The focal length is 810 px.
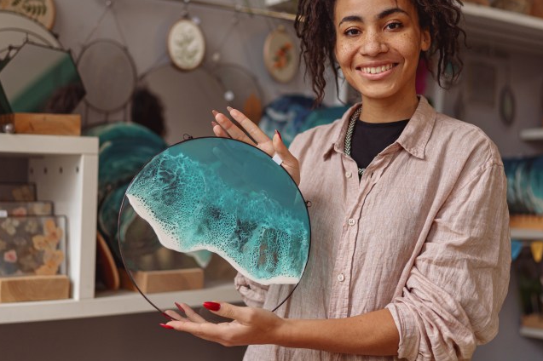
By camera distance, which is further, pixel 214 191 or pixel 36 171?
pixel 36 171

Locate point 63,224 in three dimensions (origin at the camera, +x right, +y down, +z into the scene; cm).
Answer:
(-43, 9, 171)

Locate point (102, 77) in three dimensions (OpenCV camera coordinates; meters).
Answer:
(-0.42, -0.26, 2.01)

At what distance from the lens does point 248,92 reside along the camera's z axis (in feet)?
7.51

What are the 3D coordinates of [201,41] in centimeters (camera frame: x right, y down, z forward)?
(-19, -38, 217)

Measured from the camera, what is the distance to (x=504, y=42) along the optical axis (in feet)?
9.50

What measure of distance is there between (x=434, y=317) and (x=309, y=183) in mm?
336

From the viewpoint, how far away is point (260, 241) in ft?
4.15

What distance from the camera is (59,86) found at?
1.77 meters

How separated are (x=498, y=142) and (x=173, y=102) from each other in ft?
4.57

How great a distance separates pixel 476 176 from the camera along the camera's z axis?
126 centimetres

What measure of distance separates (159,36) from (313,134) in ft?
2.66

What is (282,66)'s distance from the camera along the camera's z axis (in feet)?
7.73

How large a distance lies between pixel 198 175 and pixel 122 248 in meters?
0.17

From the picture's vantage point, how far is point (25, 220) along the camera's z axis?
167cm

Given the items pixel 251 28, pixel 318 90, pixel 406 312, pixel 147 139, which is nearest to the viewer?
pixel 406 312

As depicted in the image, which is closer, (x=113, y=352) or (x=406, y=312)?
(x=406, y=312)

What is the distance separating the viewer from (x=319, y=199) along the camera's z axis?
1.39 m

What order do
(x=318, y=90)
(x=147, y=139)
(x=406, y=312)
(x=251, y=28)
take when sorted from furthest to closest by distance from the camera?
(x=251, y=28) > (x=147, y=139) > (x=318, y=90) > (x=406, y=312)

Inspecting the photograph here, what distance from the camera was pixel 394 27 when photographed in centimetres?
130

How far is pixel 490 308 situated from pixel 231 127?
0.50m

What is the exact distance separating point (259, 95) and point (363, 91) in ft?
3.26
